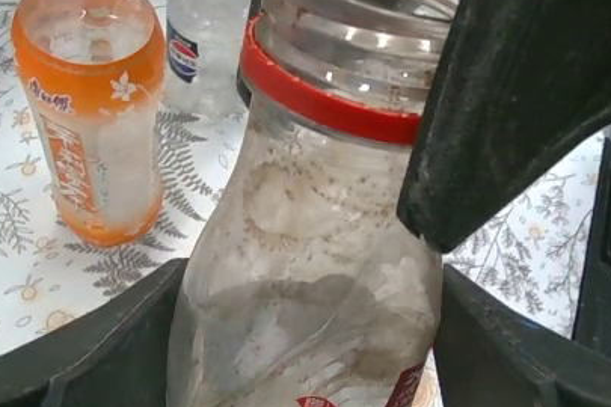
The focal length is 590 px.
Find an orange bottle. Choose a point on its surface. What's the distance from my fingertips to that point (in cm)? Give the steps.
Where the fingertips would meet: at (310, 274), depth ≈ 14.9 cm
Orange bottle: at (88, 35), depth ≈ 23.1 cm
Forward = object depth - fingertip depth = 23.1 - 14.9 = 8.2 cm
Right of the fingertips ≈ -8.8 cm
Down from the fingertips ≈ -8.4 cm
Straight-line distance = √(forward² + right² + down²) = √(8.2² + (-8.8)² + (-8.4)²) = 14.7 cm
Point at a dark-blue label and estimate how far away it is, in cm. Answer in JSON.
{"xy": [181, 50], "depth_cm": 38.0}
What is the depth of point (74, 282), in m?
0.369
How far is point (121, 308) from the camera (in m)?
0.108
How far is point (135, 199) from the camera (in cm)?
33.8
